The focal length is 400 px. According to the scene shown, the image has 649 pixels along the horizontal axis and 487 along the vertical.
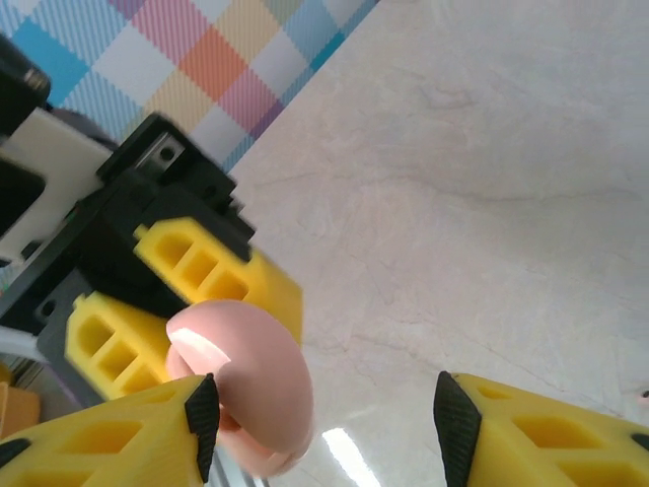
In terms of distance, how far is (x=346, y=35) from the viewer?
2.498 feet

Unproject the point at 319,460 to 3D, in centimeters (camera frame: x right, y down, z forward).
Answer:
(0.0, 21.0, 38.7)

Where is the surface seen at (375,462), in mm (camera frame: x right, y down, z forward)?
(51, 196, 357)

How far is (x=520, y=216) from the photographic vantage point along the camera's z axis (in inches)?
15.13

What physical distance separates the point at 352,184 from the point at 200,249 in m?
0.422

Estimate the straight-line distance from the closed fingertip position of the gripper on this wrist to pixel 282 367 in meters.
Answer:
0.012

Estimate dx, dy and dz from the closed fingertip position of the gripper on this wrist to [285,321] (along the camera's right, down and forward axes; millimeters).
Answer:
(-12, -12, 28)

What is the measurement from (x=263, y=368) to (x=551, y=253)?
1.121 ft

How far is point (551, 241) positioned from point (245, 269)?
33.2cm

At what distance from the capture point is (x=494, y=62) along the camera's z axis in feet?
1.602

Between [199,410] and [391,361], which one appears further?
[391,361]

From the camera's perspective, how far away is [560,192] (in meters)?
0.373

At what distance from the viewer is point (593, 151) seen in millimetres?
373

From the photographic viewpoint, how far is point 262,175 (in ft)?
2.147

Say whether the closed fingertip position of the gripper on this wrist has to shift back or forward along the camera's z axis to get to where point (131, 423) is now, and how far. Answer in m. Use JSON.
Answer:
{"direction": "back", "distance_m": 0.024}

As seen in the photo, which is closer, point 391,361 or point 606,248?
point 606,248

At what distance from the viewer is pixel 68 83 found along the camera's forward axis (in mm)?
576

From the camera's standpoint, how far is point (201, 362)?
0.103 metres

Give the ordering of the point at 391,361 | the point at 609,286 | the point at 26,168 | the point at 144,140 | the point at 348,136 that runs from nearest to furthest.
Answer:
the point at 26,168 < the point at 144,140 < the point at 609,286 < the point at 391,361 < the point at 348,136

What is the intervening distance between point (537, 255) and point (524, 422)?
33.5cm

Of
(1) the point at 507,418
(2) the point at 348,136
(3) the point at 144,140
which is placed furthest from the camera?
(2) the point at 348,136

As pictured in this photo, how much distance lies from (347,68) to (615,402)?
573 millimetres

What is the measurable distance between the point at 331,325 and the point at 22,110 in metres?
0.379

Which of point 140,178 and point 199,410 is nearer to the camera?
point 199,410

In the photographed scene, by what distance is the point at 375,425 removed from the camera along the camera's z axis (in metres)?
0.372

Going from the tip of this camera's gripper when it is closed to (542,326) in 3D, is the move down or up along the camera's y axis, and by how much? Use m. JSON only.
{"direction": "down", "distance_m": 0.033}

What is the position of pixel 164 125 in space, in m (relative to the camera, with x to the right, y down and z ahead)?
(-0.059, -0.045, 0.151)
